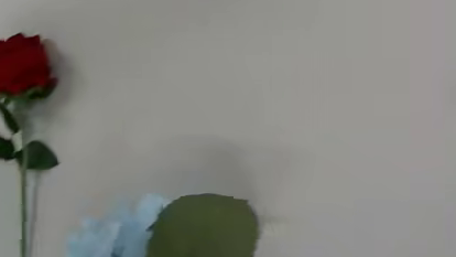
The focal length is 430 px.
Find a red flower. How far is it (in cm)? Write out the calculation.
Position in the image: (20, 64)
Endpoints: (9, 93), (10, 37)
Apparent size = √((10 − 9)² + (93 − 37)²) = 56 px
True size ≈ 5.8 cm
Depth = focal length × true size ÷ apparent size = 430 × 5.8 ÷ 56 = 44.5 cm
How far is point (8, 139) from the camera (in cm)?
48.1
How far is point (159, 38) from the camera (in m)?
0.414
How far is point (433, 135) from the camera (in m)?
0.287
